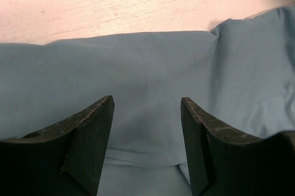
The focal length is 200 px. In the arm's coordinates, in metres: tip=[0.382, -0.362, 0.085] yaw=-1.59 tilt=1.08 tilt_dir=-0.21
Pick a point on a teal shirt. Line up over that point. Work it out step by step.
Teal shirt: pixel (147, 67)
Spot straight below the gripper: (128, 103)
Error right in the picture ≈ 0.019 m
Error up in the picture ≈ 0.041 m
Picture right, in the arm's axes = (cos(yaw), sin(yaw)) = (cos(-1.59), sin(-1.59)) = (-0.019, -1.000)
Picture up, in the arm's axes = (-sin(yaw), cos(yaw)) = (1.000, -0.019)
Move = error right × picture right + error up × picture up = 0.019 × (-0.019, -1.000) + 0.041 × (1.000, -0.019) = (0.041, -0.020) m
Goal = tip + move = (0.382, -0.362) + (0.041, -0.020) = (0.423, -0.382) m
Length of the move = √(0.041² + (-0.020)²) = 0.046 m
Lined up already (within 0.02 m)? 0.046 ≥ 0.02, so no
